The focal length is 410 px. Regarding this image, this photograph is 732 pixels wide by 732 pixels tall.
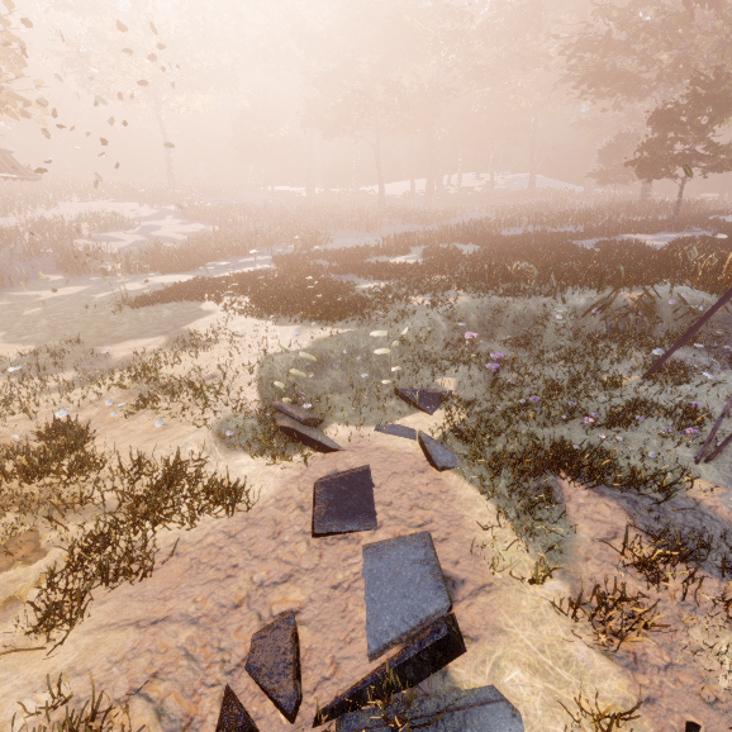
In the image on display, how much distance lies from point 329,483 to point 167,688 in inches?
147

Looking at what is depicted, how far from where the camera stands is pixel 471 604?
533cm

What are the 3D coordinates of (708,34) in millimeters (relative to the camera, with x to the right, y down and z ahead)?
(26216, -25307, 30565)

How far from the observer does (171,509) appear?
7141mm

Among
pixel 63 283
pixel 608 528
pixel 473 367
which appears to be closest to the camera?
pixel 608 528

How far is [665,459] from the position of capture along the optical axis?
7659 millimetres

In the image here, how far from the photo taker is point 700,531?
610 centimetres

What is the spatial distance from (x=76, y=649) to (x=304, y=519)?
3.27 m

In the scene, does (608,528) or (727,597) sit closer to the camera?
(727,597)

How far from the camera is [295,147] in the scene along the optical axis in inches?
2296

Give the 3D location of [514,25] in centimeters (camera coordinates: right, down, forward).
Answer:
(1709, -3894, 4625)

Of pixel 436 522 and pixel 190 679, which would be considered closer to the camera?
pixel 190 679

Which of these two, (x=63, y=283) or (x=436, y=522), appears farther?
(x=63, y=283)

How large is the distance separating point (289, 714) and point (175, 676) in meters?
1.50

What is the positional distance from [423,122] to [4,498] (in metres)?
56.1

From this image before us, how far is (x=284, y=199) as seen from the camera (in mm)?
60526

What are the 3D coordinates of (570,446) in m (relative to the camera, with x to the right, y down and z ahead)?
(3.82, 1.50, 7.49)

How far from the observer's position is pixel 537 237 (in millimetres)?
27307

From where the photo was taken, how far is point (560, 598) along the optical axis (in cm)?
516

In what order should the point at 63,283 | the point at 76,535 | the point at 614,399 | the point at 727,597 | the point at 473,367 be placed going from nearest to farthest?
1. the point at 727,597
2. the point at 76,535
3. the point at 614,399
4. the point at 473,367
5. the point at 63,283

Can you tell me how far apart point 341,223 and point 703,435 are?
38.7 metres

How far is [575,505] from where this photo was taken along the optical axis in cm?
676

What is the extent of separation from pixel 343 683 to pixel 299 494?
336cm
